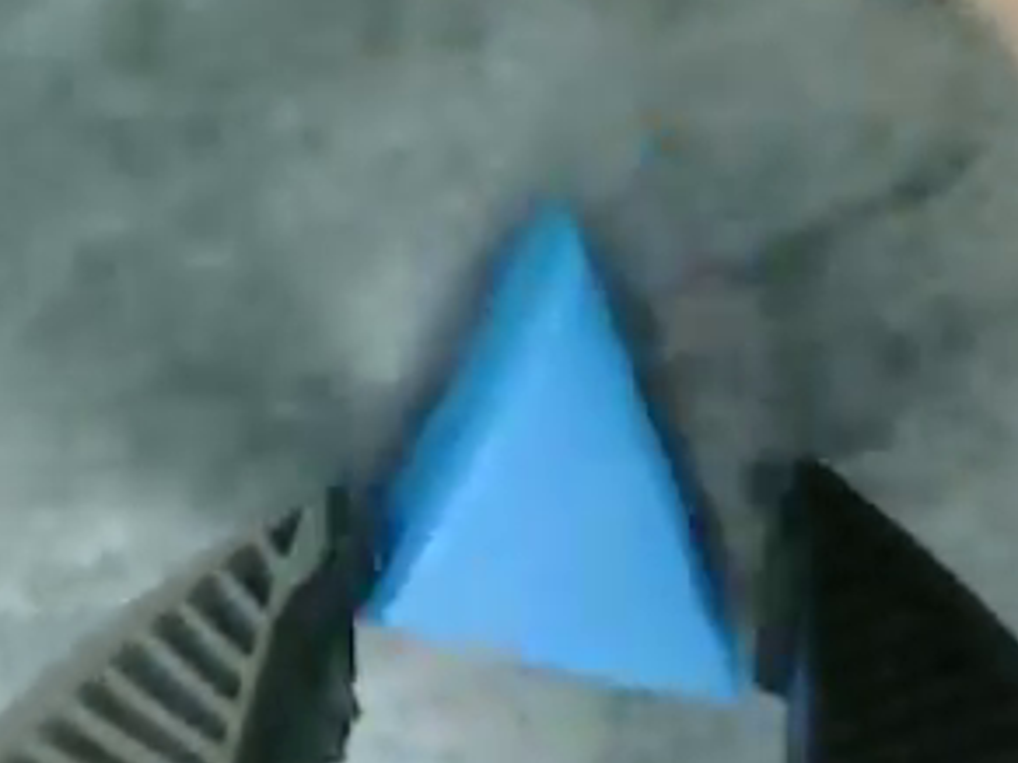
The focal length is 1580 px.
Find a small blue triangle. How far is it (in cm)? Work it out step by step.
Location: (550, 488)
Endpoints: (390, 536), (662, 447)
Size in the image = sqrt((662 - 390)^2 + (536 - 447)^2) = 286 px
True size: about 2.1 cm
Depth = focal length * true size / size in the image = 1580 * 2.1 / 286 = 11.6 cm
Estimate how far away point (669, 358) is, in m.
0.114
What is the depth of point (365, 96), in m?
0.099
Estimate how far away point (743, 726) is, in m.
0.138
